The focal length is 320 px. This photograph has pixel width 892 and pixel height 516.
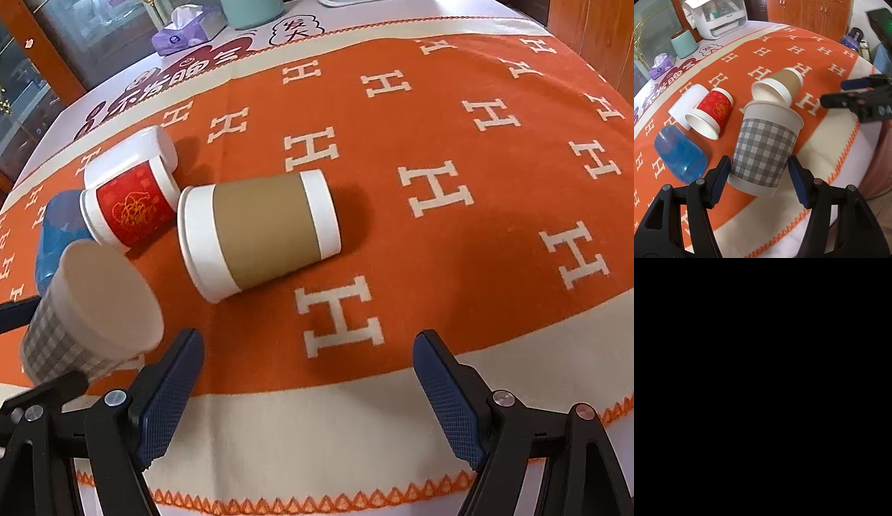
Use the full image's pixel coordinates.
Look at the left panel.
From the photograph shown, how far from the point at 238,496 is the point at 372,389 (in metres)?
0.108

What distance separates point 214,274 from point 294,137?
0.548 feet

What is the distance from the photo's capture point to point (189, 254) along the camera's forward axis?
164 mm

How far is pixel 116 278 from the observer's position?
0.147 metres

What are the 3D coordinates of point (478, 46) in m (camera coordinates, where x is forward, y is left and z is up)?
(0.304, -0.215, 0.274)

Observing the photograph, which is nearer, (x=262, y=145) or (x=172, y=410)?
(x=172, y=410)

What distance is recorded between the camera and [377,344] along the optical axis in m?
0.179

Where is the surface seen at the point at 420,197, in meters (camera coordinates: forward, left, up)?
(0.218, -0.076, 0.043)

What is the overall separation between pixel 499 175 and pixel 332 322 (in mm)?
171

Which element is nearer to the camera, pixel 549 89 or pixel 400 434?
pixel 400 434

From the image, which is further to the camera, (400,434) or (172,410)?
(400,434)

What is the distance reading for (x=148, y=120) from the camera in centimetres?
38.5

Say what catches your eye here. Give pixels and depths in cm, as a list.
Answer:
- checked cup (99, 311): 12.5 cm

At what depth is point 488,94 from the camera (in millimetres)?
257

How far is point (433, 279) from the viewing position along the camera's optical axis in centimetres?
18.9

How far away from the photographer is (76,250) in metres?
0.131

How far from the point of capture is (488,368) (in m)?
0.155

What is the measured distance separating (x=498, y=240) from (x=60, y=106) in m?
1.169
